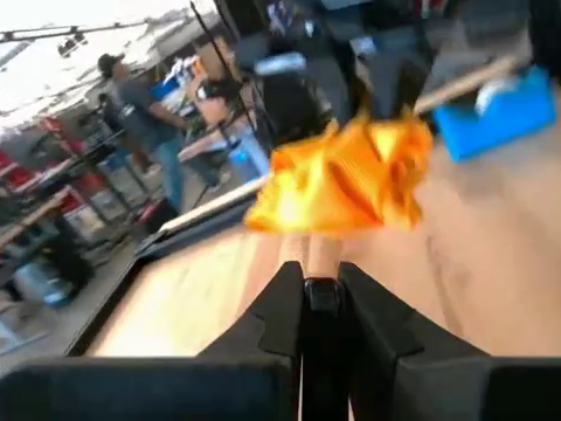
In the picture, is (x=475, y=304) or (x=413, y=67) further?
(x=475, y=304)

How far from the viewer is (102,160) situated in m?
4.322

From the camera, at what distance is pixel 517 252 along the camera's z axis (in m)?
0.299

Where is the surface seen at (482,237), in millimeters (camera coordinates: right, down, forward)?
(181, 25, 334)

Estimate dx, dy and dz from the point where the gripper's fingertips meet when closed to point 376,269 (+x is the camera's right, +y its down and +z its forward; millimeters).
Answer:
(85, 39, 267)

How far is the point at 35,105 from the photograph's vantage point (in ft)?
13.321

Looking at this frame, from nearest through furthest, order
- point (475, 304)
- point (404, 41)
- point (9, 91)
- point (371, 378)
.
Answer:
point (371, 378) < point (404, 41) < point (475, 304) < point (9, 91)

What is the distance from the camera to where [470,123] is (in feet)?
1.424

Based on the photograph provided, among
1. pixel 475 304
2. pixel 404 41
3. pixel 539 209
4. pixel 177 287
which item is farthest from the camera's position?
pixel 177 287

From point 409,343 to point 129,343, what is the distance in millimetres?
541

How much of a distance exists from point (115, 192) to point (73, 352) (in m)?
4.164

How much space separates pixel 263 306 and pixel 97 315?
629 mm

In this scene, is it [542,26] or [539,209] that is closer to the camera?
[539,209]

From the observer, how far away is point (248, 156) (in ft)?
7.712

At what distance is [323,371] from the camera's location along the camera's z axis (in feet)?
0.265

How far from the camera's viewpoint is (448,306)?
0.958ft

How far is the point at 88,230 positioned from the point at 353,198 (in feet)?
14.965

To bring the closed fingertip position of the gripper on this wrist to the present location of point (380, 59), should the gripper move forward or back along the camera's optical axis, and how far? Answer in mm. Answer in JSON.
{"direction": "forward", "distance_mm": 105}

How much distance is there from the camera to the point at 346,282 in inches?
3.52

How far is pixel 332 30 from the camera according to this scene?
22.4cm

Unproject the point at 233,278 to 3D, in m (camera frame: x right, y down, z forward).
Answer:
(-0.065, 0.094, 0.521)

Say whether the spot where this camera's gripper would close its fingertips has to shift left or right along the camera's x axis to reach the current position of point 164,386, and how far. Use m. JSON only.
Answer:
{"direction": "left", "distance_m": 0.023}

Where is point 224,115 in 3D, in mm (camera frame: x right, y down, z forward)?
(-335, -576, 2299)

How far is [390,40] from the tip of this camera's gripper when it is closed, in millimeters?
162

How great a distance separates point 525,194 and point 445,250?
0.094 meters

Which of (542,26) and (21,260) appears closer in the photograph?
(542,26)

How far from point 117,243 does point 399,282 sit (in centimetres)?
442.0
